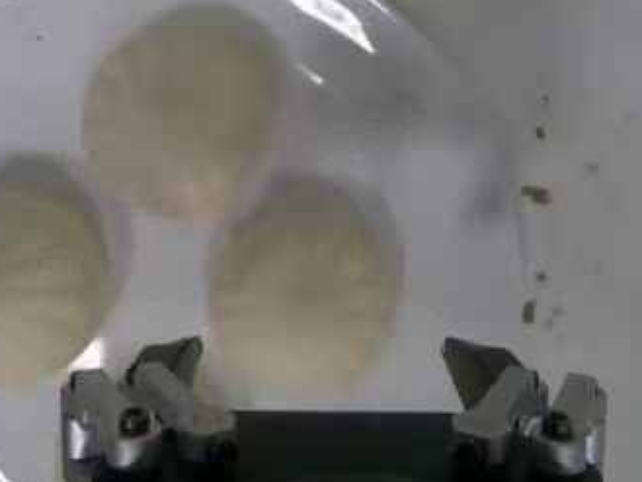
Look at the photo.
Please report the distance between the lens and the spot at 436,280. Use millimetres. roughly 286 millimeters
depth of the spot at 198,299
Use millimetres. roughly 275 millimeters
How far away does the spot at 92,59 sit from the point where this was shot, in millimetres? roughly 257 millimeters
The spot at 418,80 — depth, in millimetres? roughly 267 millimeters
